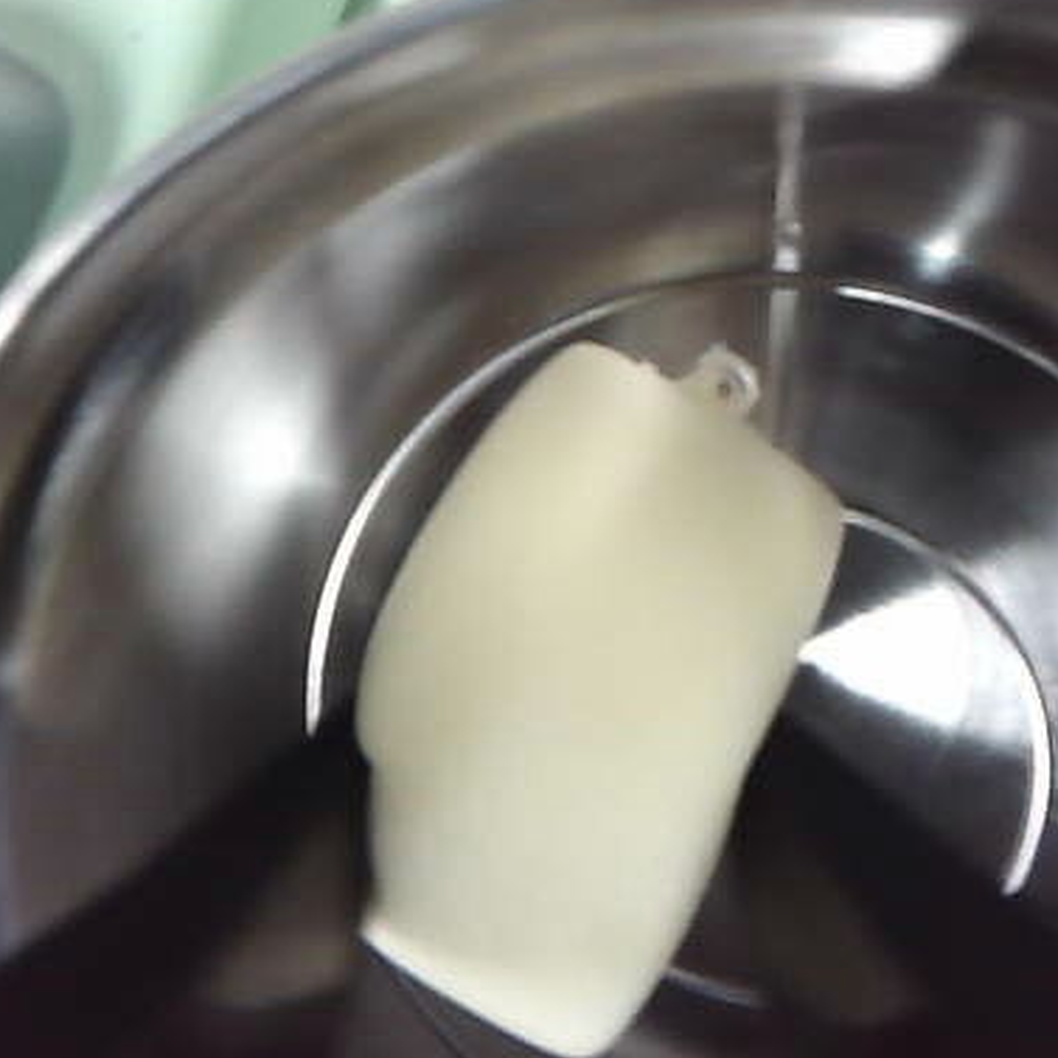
Jaw opening for the smooth cylindrical bun near <599, 655> (m)?
Answer:
0.03
Quick check: how far is the smooth cylindrical bun near <599, 655> from the steel pot near <51, 599> (m)?
Answer:
0.05
Find the depth of the smooth cylindrical bun near <599, 655>. (Unit: m)
Answer:
0.10
